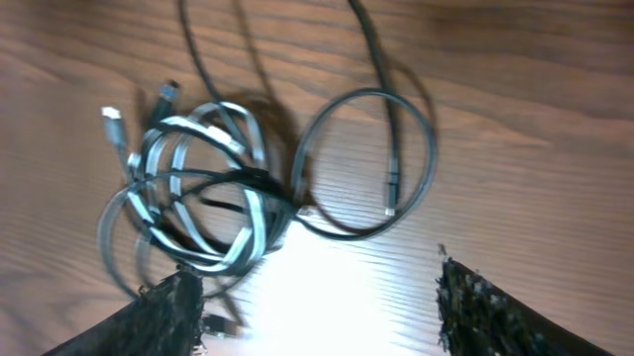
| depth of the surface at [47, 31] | 26.7 cm |
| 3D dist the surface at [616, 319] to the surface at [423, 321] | 11.6 cm |
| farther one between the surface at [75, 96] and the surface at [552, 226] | the surface at [75, 96] |
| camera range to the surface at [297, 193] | 23.6 cm |
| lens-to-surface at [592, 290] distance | 20.1 cm |
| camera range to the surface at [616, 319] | 20.1 cm |
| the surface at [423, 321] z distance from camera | 22.9 cm |
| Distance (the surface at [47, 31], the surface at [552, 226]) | 41.0 cm |
